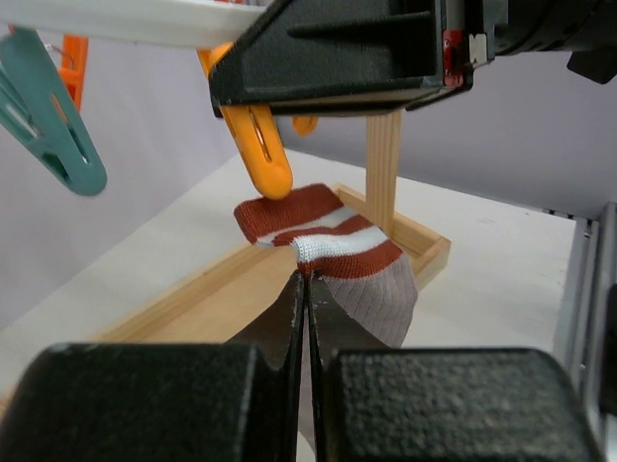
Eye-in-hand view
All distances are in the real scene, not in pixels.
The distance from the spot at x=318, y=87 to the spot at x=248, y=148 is 3.5 centimeters.
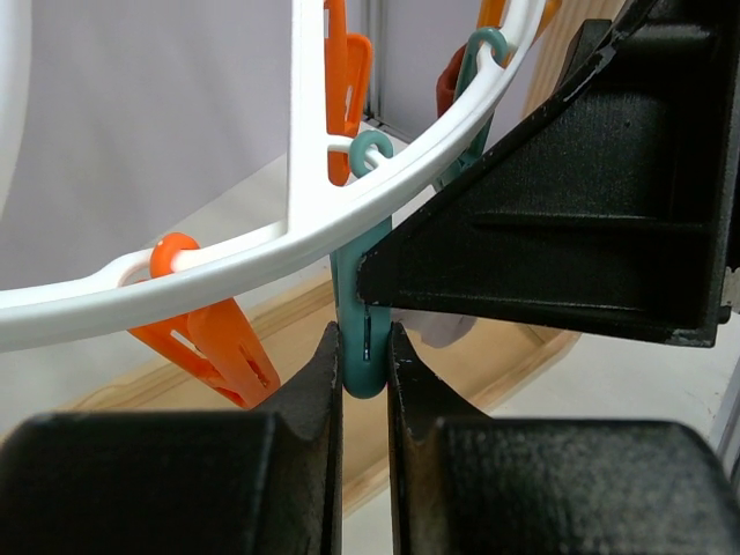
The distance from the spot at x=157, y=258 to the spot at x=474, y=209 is 7.5 centimeters.
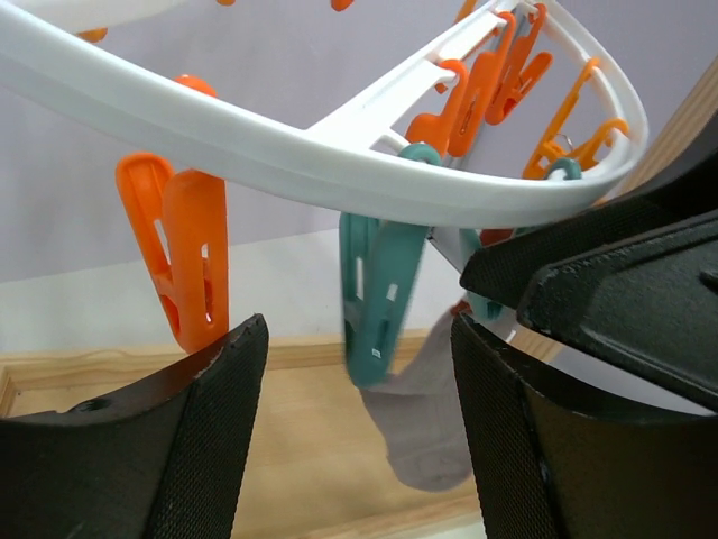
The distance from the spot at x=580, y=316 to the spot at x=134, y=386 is 9.3 centimeters.
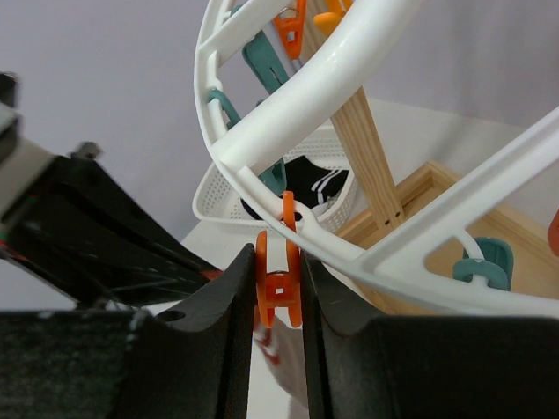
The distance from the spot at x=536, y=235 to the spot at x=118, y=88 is 74.5 centimeters.
